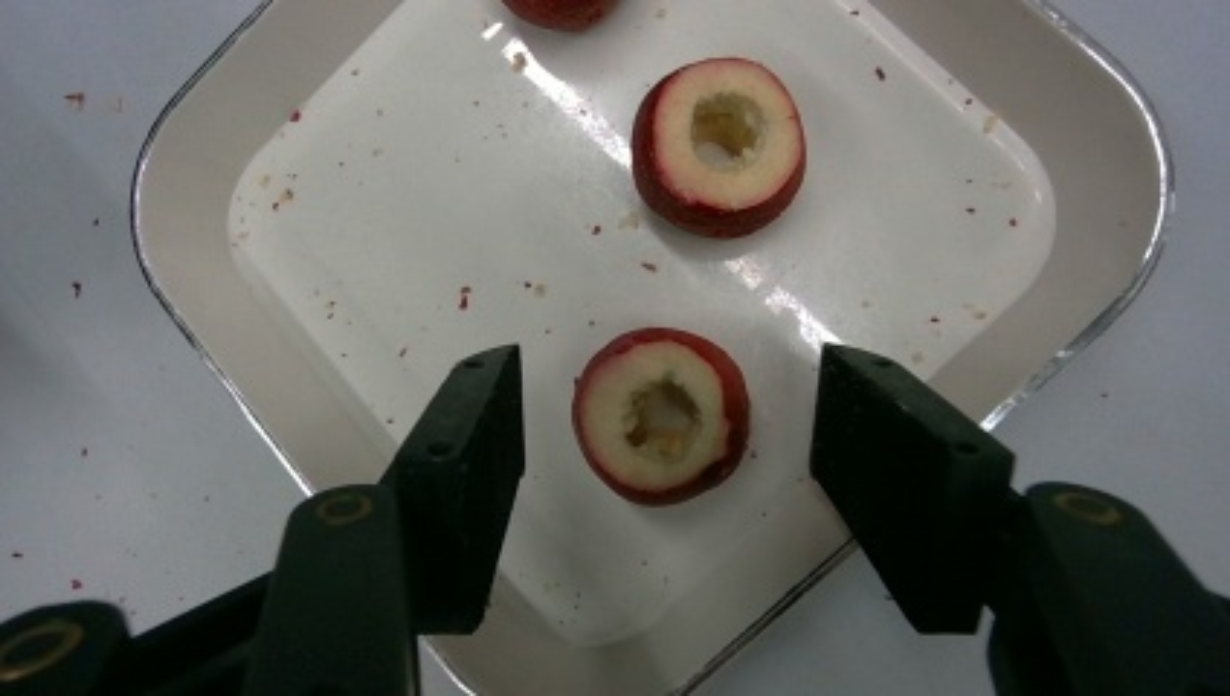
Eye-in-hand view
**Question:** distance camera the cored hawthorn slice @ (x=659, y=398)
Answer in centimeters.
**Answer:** 10.7 centimeters

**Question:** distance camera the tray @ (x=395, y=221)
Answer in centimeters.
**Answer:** 13.5 centimeters

